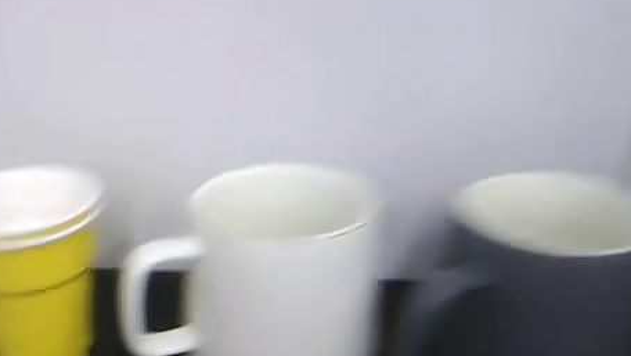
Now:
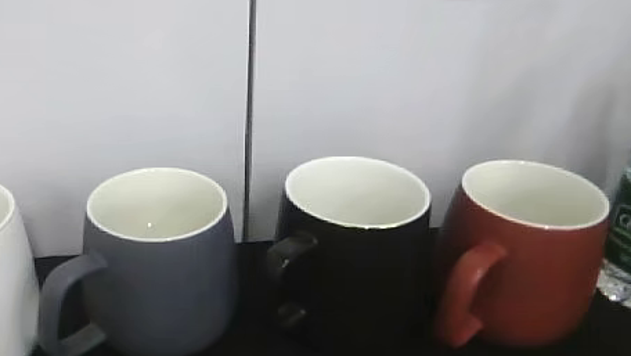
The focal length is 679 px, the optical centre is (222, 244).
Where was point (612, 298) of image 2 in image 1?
out of view
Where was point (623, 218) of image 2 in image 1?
out of view
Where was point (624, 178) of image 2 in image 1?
out of view
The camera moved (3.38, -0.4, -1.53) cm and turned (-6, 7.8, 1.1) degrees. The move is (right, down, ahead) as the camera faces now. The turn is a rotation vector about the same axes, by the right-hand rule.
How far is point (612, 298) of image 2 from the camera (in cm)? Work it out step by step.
Same point in image 1: out of view, so can't triangulate
Depth ≈ 39.6 cm
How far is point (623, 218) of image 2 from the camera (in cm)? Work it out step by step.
Same point in image 1: out of view, so can't triangulate
Depth ≈ 38.3 cm
